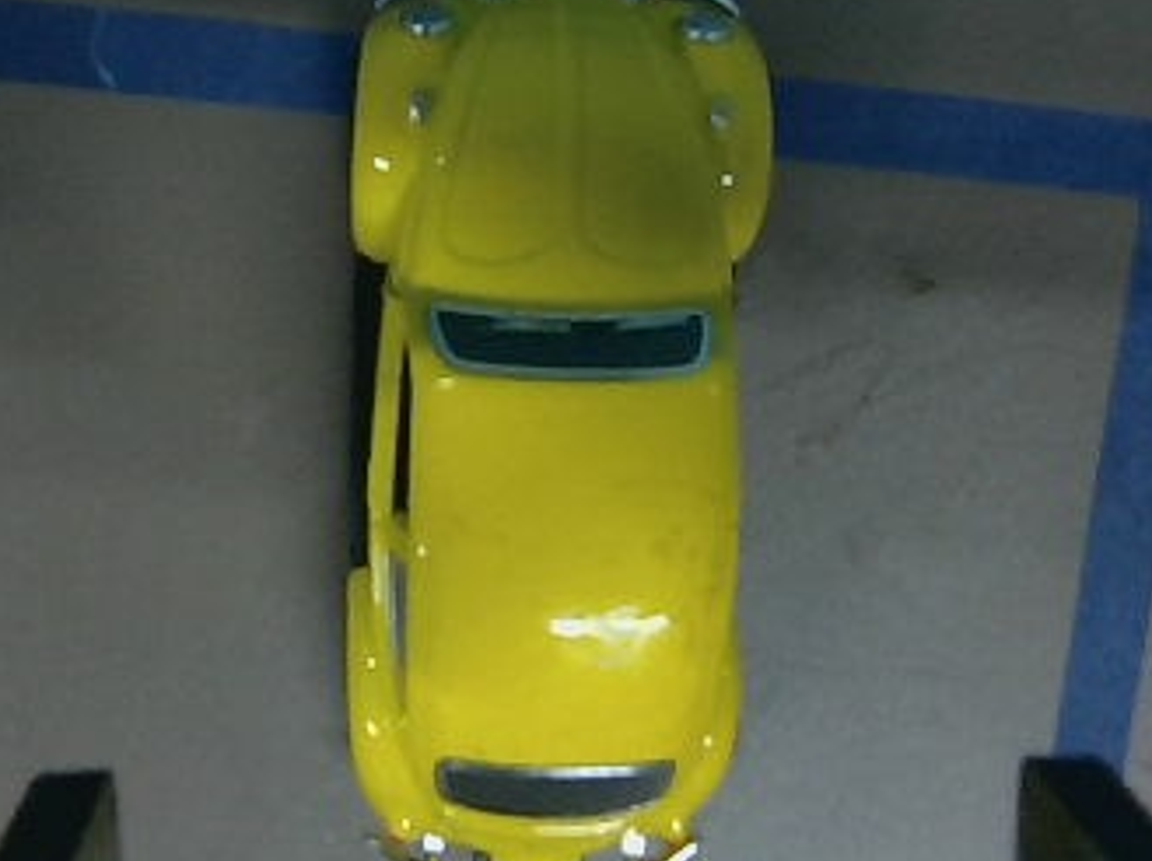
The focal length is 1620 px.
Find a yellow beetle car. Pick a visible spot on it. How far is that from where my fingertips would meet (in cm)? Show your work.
Where the fingertips would meet: pixel (561, 824), depth: about 16.0 cm
Yellow beetle car: pixel (558, 106), depth: about 17.8 cm
Forward = object depth - fingertip depth = 17.8 - 16.0 = 1.8 cm
Right of the fingertips: about 0.1 cm
Down from the fingertips: about -7.2 cm
Total distance = sqrt(forward^2 + right^2 + down^2) = sqrt(1.8^2 + 0.1^2 + (-7.2)^2) = 7.4 cm
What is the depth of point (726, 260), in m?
0.179
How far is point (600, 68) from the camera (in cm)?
17.9
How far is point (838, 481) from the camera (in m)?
0.210
